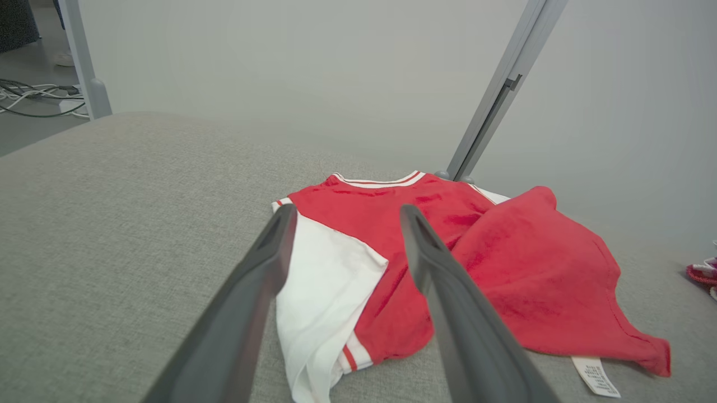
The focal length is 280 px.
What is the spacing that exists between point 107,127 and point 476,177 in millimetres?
734

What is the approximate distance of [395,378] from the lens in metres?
0.168

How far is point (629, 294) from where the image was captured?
27.8 centimetres

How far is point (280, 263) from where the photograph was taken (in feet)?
0.262

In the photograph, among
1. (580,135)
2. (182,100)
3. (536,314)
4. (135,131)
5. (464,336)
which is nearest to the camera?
(464,336)

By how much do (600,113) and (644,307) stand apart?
487 mm

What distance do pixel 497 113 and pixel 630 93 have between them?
26.7 centimetres

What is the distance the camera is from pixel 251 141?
1.248ft

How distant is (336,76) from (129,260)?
541 mm

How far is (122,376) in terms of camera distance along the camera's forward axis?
5.59 inches

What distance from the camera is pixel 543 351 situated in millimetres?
197

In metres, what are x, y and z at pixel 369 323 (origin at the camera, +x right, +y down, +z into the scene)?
(0.008, 0.085, 0.178)

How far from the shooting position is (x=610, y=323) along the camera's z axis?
0.214 meters

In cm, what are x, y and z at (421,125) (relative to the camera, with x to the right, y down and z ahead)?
(15.3, -16.1, 65.1)

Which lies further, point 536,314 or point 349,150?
point 349,150

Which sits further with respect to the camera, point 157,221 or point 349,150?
point 349,150

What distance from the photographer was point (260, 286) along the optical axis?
69 millimetres

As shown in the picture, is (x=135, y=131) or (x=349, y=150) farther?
(x=349, y=150)

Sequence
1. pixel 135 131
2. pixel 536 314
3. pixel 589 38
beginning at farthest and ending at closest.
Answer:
pixel 589 38 → pixel 135 131 → pixel 536 314

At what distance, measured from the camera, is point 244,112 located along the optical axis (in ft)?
2.304

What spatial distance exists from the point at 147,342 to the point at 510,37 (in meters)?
0.690

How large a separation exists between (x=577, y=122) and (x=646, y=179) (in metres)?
0.255

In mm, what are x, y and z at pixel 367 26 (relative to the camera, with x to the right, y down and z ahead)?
(21, -342, 553)
